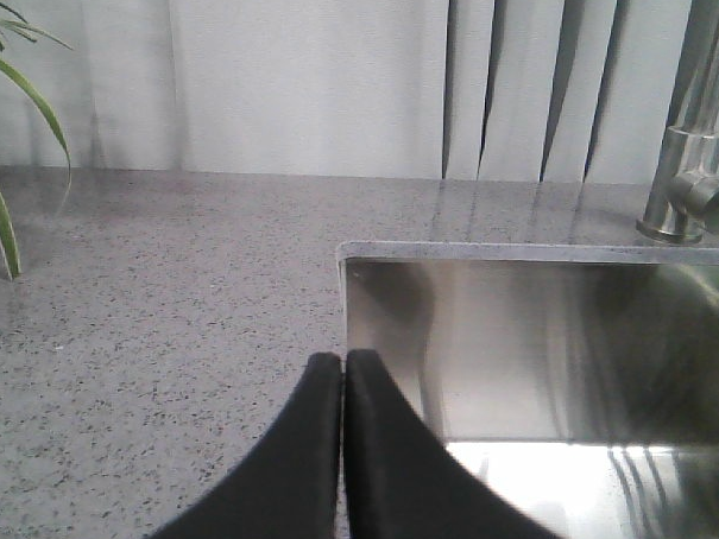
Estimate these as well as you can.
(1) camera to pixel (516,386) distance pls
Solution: Approx. 0.557 meters
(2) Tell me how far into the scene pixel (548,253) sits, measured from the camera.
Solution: Approx. 0.506 meters
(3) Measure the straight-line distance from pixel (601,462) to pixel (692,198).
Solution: Approx. 0.250 meters
